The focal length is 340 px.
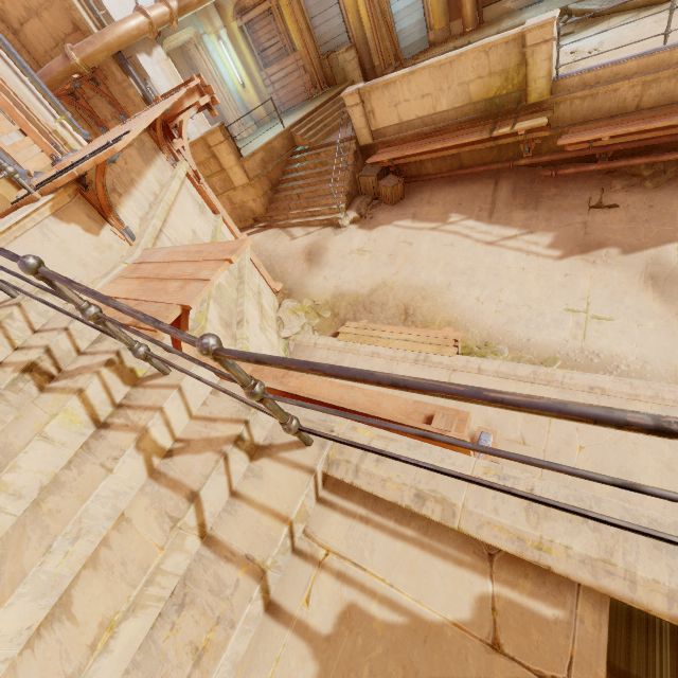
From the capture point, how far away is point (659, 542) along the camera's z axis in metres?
1.23

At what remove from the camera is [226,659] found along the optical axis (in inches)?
60.1

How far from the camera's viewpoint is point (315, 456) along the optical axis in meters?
1.99

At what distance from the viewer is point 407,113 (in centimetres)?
962

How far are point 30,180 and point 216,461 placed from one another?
669 centimetres

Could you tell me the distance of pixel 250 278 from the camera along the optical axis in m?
8.22

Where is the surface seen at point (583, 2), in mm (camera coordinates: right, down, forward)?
(7152, -9852, 9930)

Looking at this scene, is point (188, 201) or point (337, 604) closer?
point (337, 604)

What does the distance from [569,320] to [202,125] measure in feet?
42.6

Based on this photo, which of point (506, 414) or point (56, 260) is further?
point (506, 414)

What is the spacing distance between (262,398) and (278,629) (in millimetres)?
1104

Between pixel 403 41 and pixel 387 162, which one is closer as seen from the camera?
pixel 387 162

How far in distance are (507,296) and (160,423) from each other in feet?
25.0

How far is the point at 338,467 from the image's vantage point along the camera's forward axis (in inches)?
75.7

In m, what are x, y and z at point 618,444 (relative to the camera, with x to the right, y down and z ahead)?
(3.70, 1.40, 4.49)

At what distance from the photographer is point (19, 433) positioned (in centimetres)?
212

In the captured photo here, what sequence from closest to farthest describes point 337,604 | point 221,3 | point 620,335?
point 337,604 → point 620,335 → point 221,3

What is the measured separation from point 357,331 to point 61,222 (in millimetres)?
5544

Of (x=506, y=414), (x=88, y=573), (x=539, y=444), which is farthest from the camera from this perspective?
(x=506, y=414)

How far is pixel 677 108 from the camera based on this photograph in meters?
6.97

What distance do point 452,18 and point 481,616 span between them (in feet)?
59.9

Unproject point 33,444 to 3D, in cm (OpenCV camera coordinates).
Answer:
(-181, 63, 201)

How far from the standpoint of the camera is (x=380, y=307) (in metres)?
8.34
